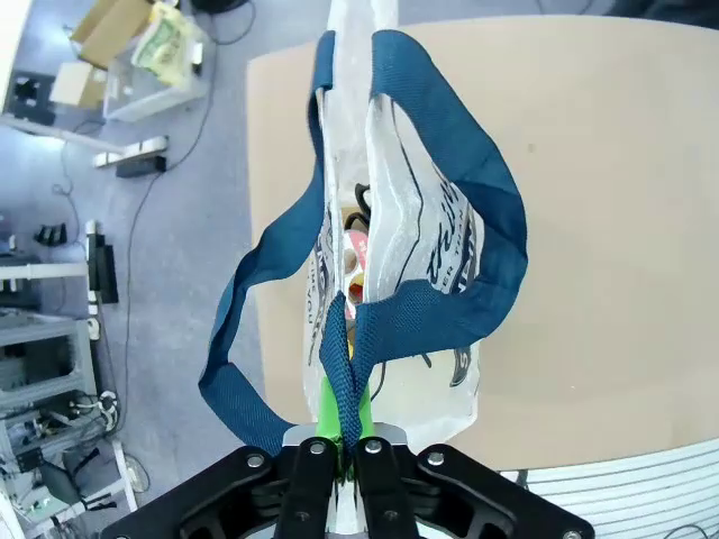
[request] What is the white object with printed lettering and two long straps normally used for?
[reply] Carrying items
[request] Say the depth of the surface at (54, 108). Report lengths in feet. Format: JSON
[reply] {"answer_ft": 5}
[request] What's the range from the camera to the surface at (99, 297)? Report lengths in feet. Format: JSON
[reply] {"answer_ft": 5}
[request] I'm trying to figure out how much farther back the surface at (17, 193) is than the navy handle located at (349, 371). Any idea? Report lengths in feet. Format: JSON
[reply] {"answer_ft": 6}
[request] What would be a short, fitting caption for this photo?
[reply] Robot gripper holding a tote bag
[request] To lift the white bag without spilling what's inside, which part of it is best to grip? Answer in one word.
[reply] Handles
